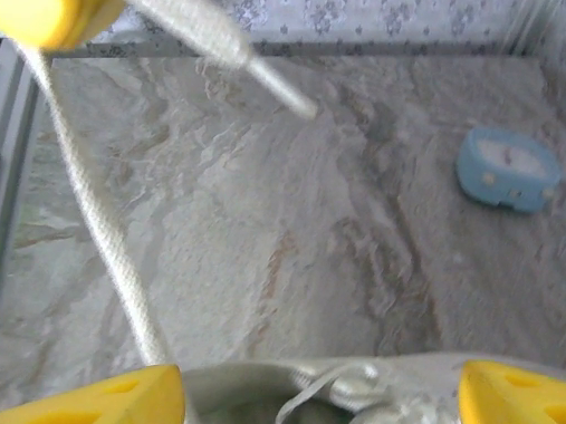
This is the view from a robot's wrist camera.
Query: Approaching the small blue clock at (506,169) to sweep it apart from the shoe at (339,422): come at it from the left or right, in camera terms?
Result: left
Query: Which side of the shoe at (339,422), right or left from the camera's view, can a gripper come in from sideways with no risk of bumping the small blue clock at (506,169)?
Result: left
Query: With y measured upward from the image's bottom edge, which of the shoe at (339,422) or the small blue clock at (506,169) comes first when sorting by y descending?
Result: the small blue clock
